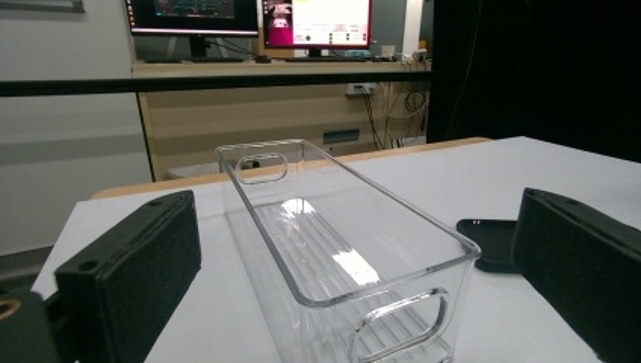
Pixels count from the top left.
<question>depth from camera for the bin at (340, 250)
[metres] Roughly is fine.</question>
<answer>~0.29m</answer>
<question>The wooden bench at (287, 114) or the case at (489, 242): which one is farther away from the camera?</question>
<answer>the wooden bench</answer>
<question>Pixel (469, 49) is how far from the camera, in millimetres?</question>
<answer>~1448mm</answer>
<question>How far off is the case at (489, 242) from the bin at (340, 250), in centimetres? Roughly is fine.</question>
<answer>~14cm</answer>
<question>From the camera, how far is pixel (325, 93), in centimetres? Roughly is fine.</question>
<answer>~163cm</answer>
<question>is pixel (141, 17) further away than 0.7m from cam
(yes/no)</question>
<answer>yes</answer>
